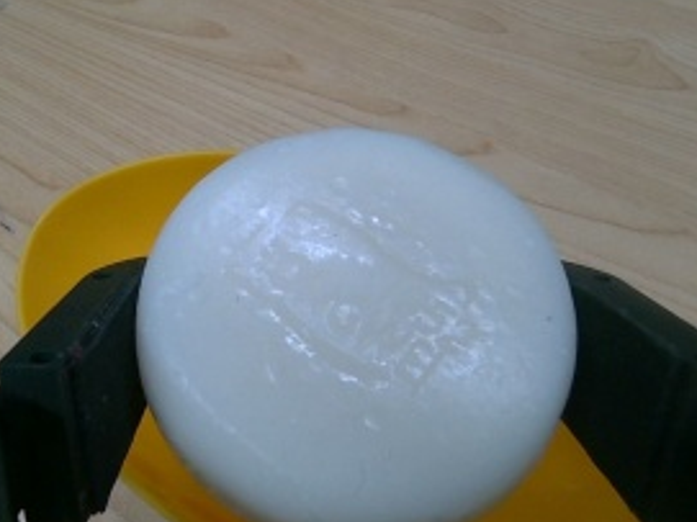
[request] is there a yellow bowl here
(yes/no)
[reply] Yes
